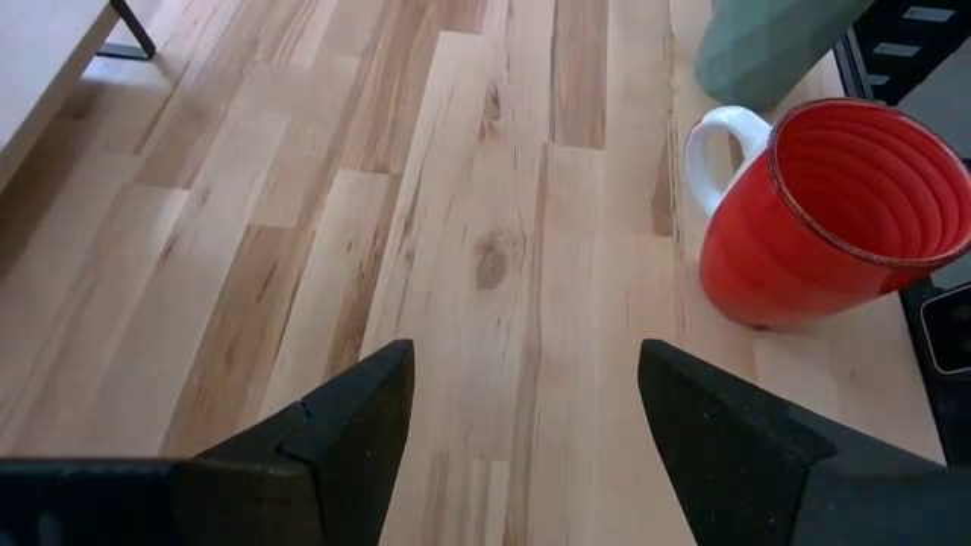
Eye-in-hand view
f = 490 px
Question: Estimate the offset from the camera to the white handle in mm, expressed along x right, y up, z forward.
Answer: (120, 78, 240)

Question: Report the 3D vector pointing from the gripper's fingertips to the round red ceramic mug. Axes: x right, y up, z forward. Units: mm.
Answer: (177, 54, 148)

